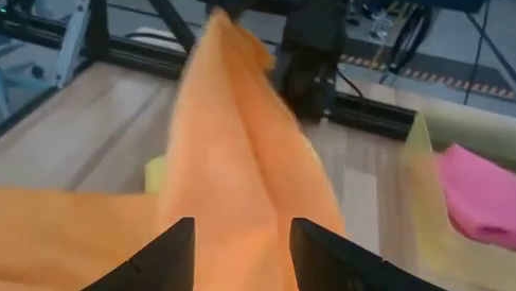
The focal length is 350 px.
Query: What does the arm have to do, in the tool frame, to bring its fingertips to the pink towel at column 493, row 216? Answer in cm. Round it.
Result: right 32 centimeters; down 13 centimeters; forward 26 centimeters
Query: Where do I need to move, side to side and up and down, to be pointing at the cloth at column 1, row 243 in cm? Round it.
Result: left 22 centimeters; down 13 centimeters
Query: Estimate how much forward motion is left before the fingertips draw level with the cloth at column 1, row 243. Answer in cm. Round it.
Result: about 19 centimeters
